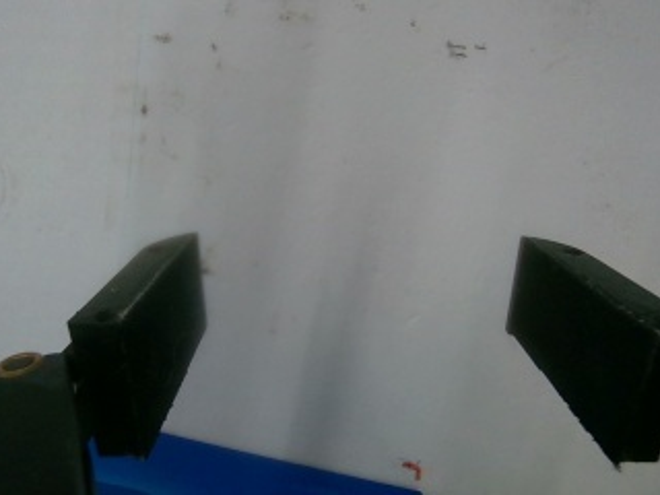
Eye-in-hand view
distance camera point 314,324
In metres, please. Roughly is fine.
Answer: about 0.20 metres
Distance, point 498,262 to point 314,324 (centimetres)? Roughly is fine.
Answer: about 8 centimetres
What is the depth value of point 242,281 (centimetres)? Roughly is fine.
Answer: about 20 centimetres
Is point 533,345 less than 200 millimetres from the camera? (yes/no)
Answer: yes
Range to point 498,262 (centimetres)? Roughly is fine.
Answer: about 19 centimetres
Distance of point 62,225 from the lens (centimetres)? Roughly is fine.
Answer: about 20 centimetres
